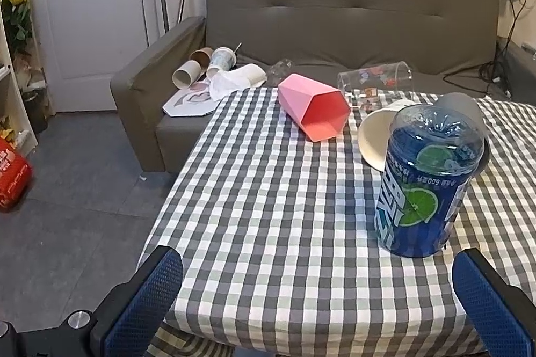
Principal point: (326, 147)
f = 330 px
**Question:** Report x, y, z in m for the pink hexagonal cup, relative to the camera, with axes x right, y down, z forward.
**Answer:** (0.000, -0.056, 0.376)

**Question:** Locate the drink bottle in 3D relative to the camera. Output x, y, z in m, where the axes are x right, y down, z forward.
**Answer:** (0.071, 0.017, 0.212)

